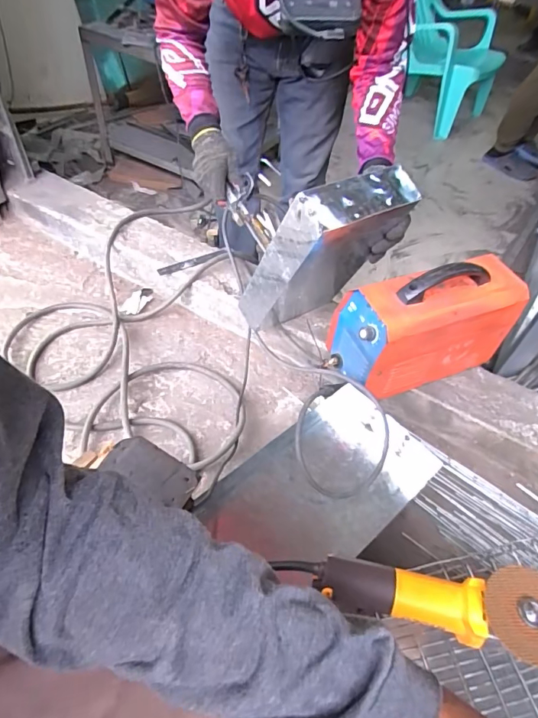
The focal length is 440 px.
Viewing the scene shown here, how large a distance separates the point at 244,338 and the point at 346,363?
307 mm

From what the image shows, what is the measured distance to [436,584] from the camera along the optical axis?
0.533 m

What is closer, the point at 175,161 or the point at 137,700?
the point at 137,700

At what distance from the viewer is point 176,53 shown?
866 mm

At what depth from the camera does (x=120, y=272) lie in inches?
46.89

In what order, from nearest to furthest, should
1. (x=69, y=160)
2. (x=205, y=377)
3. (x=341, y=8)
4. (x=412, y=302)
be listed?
(x=341, y=8), (x=412, y=302), (x=205, y=377), (x=69, y=160)

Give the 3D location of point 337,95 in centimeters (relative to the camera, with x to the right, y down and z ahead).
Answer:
(16.9, -65.0, 108.5)

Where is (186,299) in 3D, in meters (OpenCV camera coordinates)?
(-0.206, -0.149, 1.101)

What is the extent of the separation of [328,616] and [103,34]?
203.9 centimetres

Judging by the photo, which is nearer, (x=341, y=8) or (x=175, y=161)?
(x=341, y=8)

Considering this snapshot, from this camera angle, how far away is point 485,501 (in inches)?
33.42

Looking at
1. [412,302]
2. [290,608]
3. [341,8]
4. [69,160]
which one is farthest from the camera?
[69,160]

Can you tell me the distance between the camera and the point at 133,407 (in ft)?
3.181

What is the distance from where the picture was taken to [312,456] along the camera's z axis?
2.588 feet

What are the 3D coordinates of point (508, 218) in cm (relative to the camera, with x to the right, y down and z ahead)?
(112.0, -65.7, 203.5)

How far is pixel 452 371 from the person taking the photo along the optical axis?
894mm

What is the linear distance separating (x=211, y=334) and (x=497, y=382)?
2.166 ft

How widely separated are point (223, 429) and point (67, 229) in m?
0.714

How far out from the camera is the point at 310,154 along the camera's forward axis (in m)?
1.197

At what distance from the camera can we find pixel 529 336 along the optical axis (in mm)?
1094

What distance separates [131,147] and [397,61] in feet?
4.918

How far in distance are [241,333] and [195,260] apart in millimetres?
217

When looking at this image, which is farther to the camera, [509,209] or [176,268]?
[509,209]
